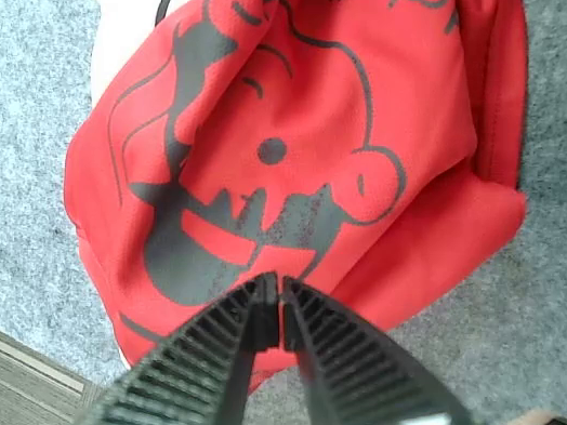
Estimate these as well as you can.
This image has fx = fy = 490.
distance camera to pixel (x=186, y=76): 156 millimeters
est. distance the red shirt located at (x=288, y=137) to pixel (x=401, y=304): 73 millimeters
pixel (x=401, y=304) compared to pixel (x=489, y=305), nearer: pixel (x=401, y=304)
camera proximity the red shirt located at (x=288, y=137) vs pixel (x=65, y=420): the red shirt located at (x=288, y=137)
